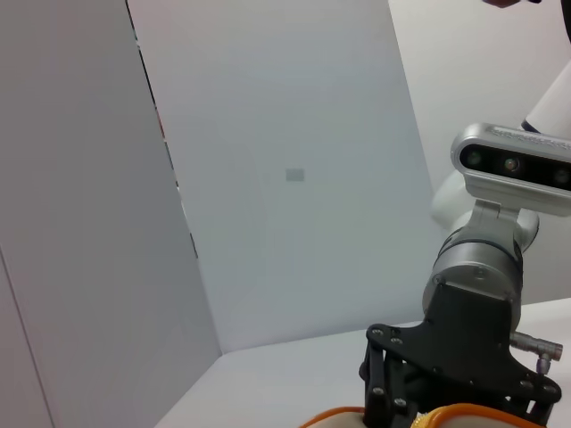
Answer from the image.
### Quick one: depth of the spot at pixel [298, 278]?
0.906 meters

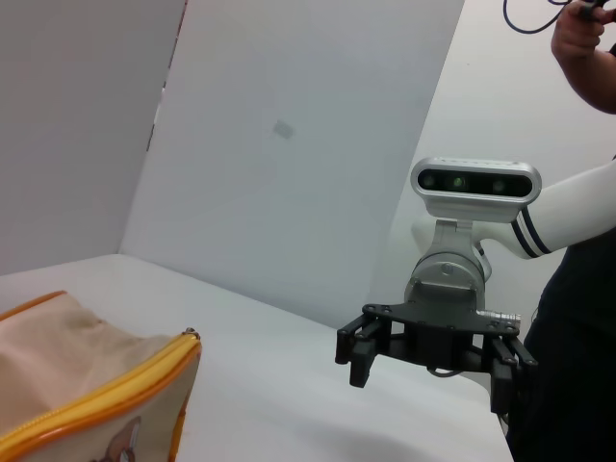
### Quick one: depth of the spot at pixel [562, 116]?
2.124 meters

